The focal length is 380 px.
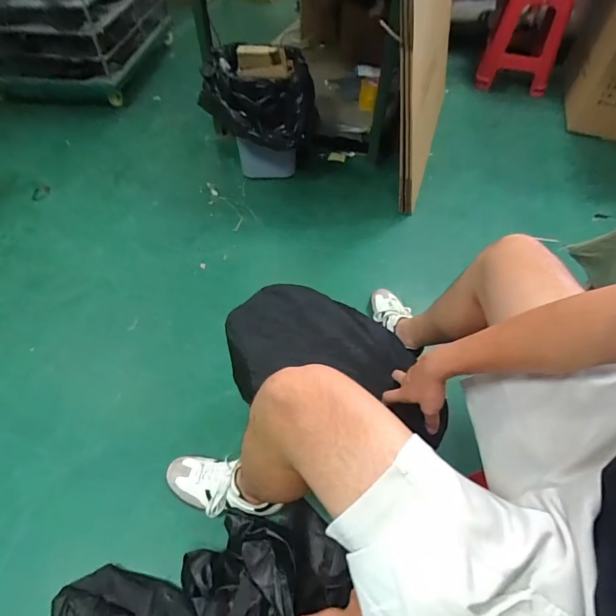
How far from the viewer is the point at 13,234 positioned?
1.32 meters

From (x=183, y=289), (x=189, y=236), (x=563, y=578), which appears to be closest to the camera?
(x=563, y=578)

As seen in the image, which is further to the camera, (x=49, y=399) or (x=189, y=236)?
(x=189, y=236)

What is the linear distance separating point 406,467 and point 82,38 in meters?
2.10

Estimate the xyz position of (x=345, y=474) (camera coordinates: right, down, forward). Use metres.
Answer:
(0.039, 0.169, 0.383)

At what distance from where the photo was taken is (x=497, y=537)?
0.36 meters

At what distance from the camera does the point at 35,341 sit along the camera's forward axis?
1.02 m

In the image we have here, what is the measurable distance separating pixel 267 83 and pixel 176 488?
1.24 meters

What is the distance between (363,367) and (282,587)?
0.41 meters

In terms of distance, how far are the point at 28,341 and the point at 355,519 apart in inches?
41.02

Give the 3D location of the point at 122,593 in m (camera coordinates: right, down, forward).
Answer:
(-0.345, 0.529, 0.701)

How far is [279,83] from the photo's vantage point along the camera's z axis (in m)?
1.27

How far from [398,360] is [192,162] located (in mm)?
1459

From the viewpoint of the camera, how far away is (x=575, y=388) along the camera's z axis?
48.7 centimetres

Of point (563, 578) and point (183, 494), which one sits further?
point (183, 494)

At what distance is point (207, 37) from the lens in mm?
1360

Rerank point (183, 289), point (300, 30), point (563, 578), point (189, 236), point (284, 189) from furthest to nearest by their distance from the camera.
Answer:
point (300, 30)
point (284, 189)
point (189, 236)
point (183, 289)
point (563, 578)

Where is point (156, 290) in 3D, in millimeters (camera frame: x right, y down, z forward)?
(-474, -55, 1177)

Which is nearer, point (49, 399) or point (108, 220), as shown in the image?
point (49, 399)

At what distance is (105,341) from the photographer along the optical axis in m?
1.04

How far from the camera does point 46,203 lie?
4.511 ft

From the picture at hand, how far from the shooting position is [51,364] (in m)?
0.99

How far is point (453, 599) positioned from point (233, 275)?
1.07m
